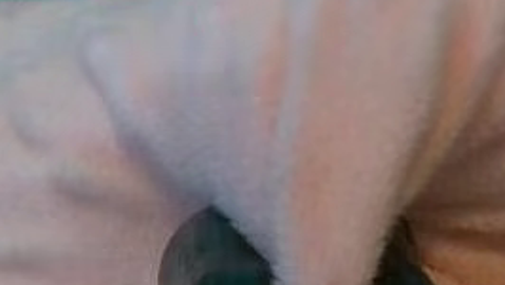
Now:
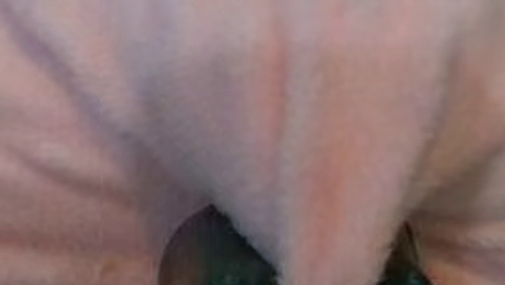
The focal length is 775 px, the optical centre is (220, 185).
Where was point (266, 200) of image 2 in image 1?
moved
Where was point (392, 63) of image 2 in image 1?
moved
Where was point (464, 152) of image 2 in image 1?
moved
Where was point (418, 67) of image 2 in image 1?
moved
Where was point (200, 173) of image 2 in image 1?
moved
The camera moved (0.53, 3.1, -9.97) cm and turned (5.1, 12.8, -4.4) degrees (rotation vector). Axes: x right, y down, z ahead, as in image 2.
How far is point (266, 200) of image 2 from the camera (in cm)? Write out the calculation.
In image 1: it moved, so can't triangulate
Estimated depth: about 7.6 cm
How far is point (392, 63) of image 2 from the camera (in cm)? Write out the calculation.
In image 1: it moved, so can't triangulate
Estimated depth: about 7.9 cm
